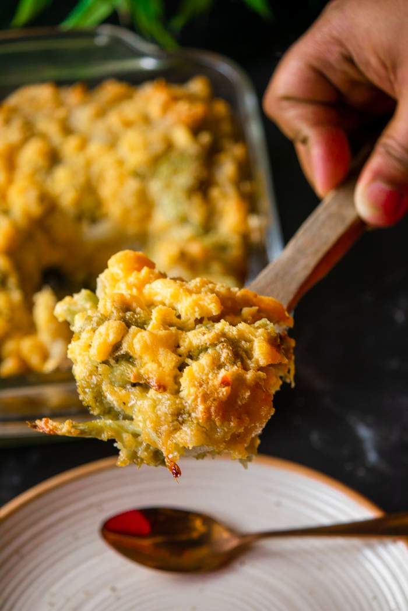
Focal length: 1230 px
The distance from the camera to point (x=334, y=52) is 0.531 meters.
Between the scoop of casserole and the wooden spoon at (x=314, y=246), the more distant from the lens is the wooden spoon.
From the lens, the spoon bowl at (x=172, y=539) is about 0.475 meters away.
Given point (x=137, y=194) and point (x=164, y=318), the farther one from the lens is point (x=137, y=194).
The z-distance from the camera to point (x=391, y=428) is 0.578 meters.
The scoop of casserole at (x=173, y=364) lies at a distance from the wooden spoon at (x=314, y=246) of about 0.100 meters.
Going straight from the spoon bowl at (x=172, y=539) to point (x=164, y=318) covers 0.117 meters.
